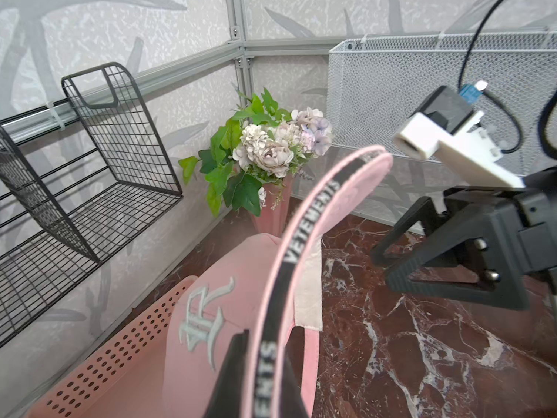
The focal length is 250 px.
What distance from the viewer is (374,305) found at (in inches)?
20.13

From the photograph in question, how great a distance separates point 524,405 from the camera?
0.392m

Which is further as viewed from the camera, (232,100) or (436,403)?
(232,100)

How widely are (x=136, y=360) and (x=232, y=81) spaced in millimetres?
650

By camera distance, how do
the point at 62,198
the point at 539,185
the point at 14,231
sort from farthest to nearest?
the point at 62,198, the point at 14,231, the point at 539,185

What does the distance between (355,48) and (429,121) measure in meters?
0.408

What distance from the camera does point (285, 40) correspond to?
59.0 cm

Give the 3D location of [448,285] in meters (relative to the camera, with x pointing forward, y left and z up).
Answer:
(0.192, -0.121, -0.052)

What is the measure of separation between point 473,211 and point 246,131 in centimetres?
28.8

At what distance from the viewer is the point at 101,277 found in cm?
48.1

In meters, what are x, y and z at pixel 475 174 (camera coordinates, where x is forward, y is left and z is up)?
(0.213, -0.155, 0.026)

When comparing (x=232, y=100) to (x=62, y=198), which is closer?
(x=62, y=198)

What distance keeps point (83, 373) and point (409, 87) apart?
2.520 ft

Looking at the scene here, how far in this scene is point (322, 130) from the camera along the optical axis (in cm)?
45.6

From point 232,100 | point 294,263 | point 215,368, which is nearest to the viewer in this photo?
point 294,263

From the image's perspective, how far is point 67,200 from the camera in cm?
38.8

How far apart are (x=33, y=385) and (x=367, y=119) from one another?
0.836 metres

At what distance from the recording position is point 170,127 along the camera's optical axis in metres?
0.544

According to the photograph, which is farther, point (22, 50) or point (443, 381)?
point (443, 381)

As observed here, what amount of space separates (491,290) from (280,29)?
2.093 feet

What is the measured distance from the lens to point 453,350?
44.9cm

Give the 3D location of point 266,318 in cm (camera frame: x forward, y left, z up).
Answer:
(6.2, 0.3, -2.5)

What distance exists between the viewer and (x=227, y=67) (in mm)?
647
